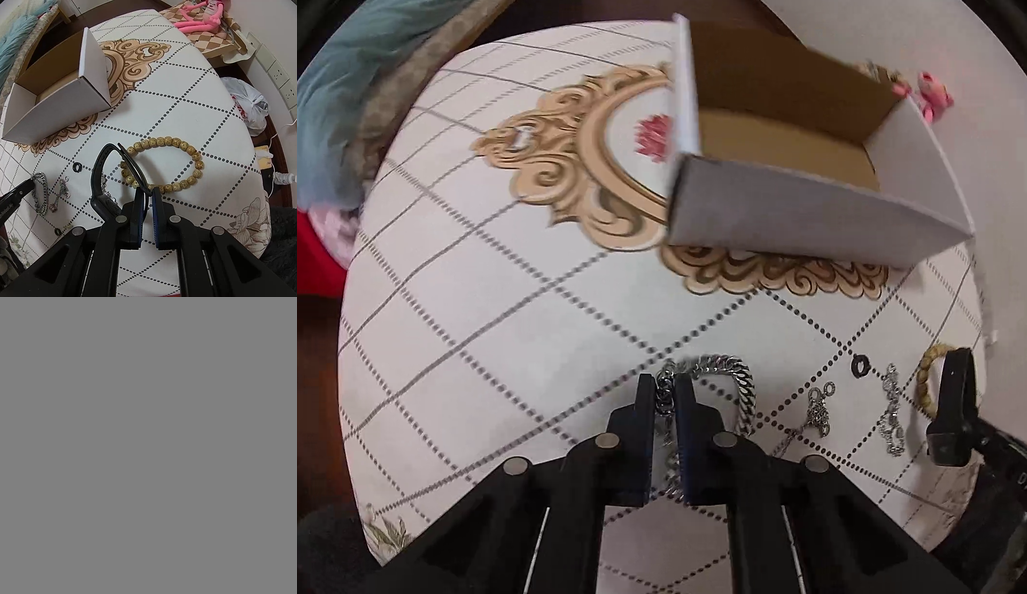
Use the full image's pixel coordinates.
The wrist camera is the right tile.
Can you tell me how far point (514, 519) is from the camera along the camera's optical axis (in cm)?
4.4

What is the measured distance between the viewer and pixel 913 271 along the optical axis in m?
0.17

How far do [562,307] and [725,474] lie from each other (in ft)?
0.35

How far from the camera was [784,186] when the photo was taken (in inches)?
3.65

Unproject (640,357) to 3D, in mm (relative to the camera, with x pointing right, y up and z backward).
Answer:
(-10, -28, -136)

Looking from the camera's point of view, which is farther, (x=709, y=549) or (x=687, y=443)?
(x=709, y=549)

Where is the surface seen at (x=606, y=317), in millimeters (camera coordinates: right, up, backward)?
(-27, -9, -140)

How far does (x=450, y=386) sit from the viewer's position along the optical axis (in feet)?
0.40

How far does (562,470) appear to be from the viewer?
0.06 m

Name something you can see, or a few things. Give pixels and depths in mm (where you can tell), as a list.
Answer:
- black ring (860, 364)
- tablecloth (490, 343): 130 mm
- open white cardboard box (805, 178): 87 mm
- silver chain bracelet (727, 368)

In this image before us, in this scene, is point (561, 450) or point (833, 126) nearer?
point (561, 450)

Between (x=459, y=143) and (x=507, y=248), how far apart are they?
0.357 ft

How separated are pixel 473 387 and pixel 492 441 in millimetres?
29

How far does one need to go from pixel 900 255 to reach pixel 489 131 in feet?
0.95

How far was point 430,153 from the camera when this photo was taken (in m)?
0.15

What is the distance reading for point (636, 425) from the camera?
0.08 metres

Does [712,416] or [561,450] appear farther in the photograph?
[561,450]

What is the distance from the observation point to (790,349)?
0.472 ft
